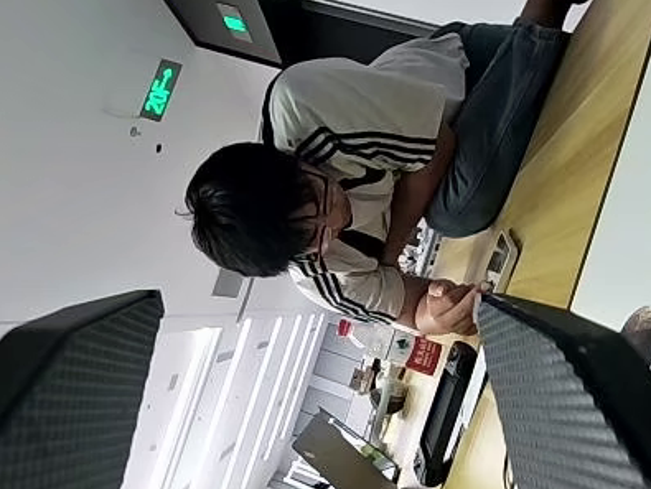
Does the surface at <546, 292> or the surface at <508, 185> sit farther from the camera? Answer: For the surface at <546, 292> versus the surface at <508, 185>, the deeper object is the surface at <508, 185>.
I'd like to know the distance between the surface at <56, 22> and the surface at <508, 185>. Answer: The real-world distance between the surface at <56, 22> and the surface at <508, 185> is approximately 210.5 centimetres.
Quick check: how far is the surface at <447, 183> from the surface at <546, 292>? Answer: Taking depth into account, the surface at <447, 183> and the surface at <546, 292> are 47.6 centimetres apart.
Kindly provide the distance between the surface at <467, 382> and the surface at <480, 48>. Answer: Measured point to point, the surface at <467, 382> and the surface at <480, 48> are 72.9 centimetres apart.
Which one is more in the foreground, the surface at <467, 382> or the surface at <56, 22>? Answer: Between the surface at <56, 22> and the surface at <467, 382>, the nearer to the camera turns out to be the surface at <467, 382>.
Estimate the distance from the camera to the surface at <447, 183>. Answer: The surface at <447, 183> appears at a camera distance of 93.7 centimetres.
